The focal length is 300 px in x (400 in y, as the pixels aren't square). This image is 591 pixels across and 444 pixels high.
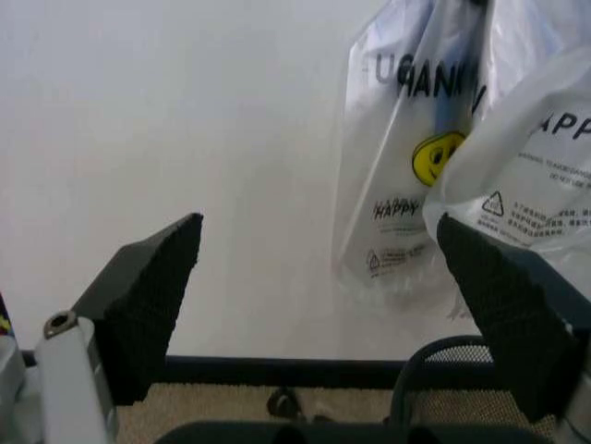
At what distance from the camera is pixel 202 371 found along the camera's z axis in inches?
23.34

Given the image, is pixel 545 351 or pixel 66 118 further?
pixel 66 118

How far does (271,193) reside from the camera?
492mm

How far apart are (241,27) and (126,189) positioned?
0.889ft

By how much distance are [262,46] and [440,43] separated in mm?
241

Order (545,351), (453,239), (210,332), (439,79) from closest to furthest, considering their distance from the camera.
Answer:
(545,351)
(453,239)
(439,79)
(210,332)

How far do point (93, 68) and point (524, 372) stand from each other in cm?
54.7

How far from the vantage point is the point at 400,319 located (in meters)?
0.562

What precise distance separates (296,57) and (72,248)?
0.458 m

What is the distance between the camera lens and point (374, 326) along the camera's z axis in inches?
22.30

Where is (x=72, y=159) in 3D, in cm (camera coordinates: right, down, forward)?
(-35.8, -7.7, 48.0)

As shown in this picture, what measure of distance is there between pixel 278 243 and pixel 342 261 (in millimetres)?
118

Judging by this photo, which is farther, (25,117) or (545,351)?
(25,117)

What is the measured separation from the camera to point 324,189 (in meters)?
0.489

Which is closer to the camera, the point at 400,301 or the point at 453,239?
the point at 453,239

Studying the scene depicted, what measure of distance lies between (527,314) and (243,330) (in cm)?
53.4

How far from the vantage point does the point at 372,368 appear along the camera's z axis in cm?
59.1

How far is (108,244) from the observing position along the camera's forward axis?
1.709 ft

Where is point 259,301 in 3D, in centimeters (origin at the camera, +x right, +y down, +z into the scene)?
(-6.5, 10.6, 55.1)

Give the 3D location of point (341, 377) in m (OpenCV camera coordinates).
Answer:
(0.093, 0.229, 0.595)

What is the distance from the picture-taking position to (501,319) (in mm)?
86

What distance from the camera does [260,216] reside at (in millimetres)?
503

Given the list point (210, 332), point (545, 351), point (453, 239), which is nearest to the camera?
point (545, 351)
